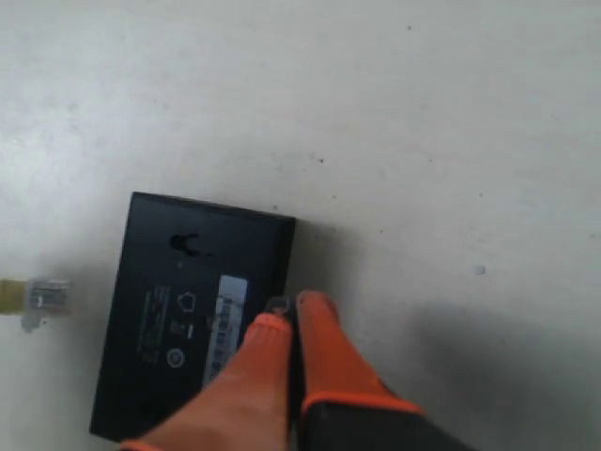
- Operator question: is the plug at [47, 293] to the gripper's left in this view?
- Yes
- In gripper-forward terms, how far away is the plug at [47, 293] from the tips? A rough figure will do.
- 6 centimetres
